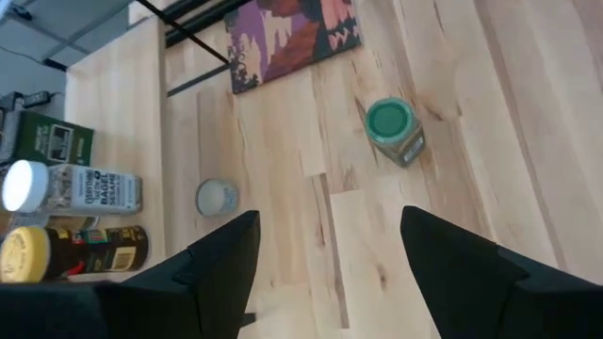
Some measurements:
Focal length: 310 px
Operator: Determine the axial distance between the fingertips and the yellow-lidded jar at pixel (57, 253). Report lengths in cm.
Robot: 11.2 centimetres.
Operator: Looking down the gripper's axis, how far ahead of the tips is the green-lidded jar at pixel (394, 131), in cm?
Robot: 17.4 centimetres.
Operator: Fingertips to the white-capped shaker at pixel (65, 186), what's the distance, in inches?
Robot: 11.0 inches.
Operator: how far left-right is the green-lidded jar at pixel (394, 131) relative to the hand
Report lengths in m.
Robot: 0.070 metres to the right.
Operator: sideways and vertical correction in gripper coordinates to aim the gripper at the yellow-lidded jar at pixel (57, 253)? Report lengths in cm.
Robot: 21.2 centimetres to the left, 9.1 centimetres down.
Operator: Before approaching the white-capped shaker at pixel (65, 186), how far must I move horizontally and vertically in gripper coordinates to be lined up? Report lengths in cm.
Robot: 22.6 centimetres to the left, 5.0 centimetres down.
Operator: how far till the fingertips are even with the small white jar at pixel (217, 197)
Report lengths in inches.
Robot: 12.1 inches.
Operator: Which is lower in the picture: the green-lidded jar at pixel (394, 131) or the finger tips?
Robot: The finger tips.
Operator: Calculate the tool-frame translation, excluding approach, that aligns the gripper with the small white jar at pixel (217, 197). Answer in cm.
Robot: 13.7 centimetres to the left, 12.9 centimetres down.
